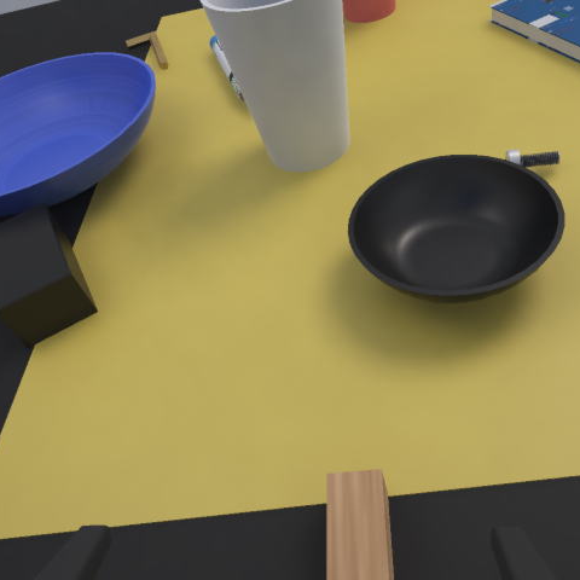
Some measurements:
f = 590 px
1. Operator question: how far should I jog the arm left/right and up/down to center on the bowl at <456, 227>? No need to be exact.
Right: 7 cm; up: 2 cm
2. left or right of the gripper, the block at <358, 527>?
Right
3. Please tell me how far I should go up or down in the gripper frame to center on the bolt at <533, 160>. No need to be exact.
Up: 6 cm
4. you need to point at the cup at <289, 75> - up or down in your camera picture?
Up
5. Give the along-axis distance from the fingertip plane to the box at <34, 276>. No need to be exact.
About 20 cm
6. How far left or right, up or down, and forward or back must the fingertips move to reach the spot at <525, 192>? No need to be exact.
Right: 10 cm; up: 4 cm; forward: 21 cm
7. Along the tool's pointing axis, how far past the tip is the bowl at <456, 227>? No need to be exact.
About 22 cm
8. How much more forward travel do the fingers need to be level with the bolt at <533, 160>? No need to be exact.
About 25 cm
